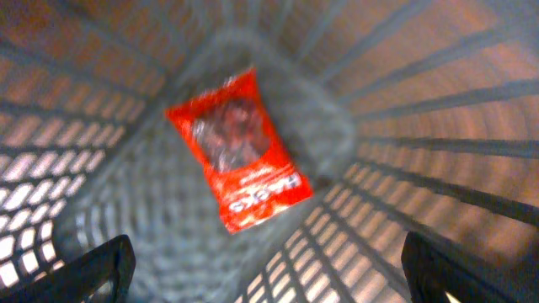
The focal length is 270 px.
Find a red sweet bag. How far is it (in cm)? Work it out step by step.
Pixel: (221, 121)
Edge pixels: (209, 90), (270, 216)
Apparent size = sqrt((270 - 209)**2 + (216 - 90)**2) = 140 px
Actual size ~ 16.3 cm
Distance = focal length * actual size / apparent size = 270 * 16.3 / 140 = 31.4 cm
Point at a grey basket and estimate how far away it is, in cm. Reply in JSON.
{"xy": [399, 80], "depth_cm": 20.8}
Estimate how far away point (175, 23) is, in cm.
24.8
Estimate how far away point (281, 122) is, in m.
0.338
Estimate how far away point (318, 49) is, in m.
0.260
